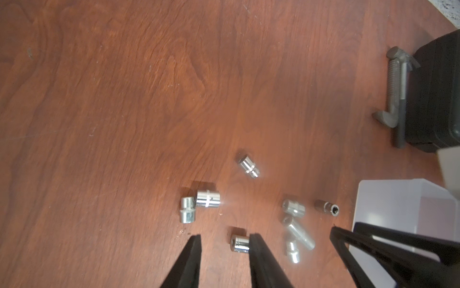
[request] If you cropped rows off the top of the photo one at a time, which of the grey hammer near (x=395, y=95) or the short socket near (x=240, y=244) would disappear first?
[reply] the grey hammer
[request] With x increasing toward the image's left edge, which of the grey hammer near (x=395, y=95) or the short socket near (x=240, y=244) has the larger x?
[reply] the short socket
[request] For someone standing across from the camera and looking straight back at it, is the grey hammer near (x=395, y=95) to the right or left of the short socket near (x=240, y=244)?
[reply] left
